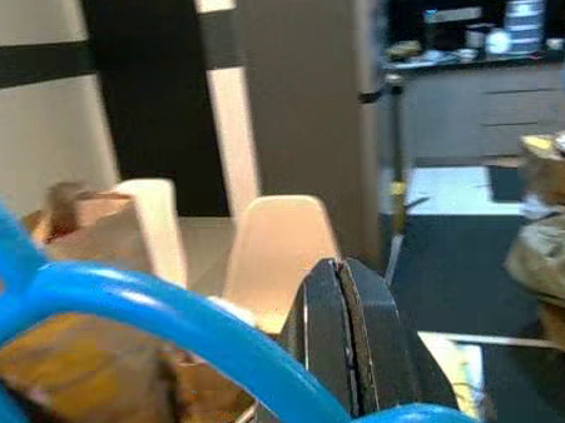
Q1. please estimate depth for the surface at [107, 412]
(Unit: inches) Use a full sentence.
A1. Seen from the camera, the surface at [107, 412] lies at a depth of 21.1 inches.

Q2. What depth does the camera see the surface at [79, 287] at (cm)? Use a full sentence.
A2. The surface at [79, 287] is at a depth of 7.2 centimetres.

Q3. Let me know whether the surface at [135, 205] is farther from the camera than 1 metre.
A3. No.

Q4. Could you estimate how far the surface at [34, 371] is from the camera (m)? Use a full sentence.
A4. The distance between the lens and the surface at [34, 371] is 0.497 metres.

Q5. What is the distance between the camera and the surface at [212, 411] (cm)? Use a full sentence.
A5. The depth of the surface at [212, 411] is 57.9 centimetres.

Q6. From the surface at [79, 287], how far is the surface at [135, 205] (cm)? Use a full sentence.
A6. The estimated distance from the surface at [135, 205] to the surface at [79, 287] is 56.8 centimetres.

